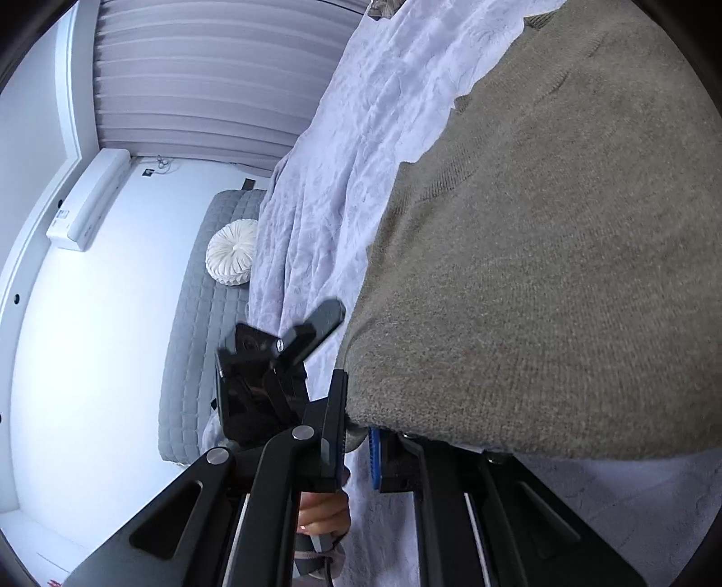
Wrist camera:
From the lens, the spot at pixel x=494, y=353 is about 0.08 meters away.
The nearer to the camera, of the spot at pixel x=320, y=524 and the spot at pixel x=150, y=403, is the spot at pixel x=320, y=524.
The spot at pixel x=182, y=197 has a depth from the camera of 1.63 meters.
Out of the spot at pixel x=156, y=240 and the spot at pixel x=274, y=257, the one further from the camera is the spot at pixel x=156, y=240.
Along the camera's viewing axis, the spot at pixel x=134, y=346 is 1.14 meters out.
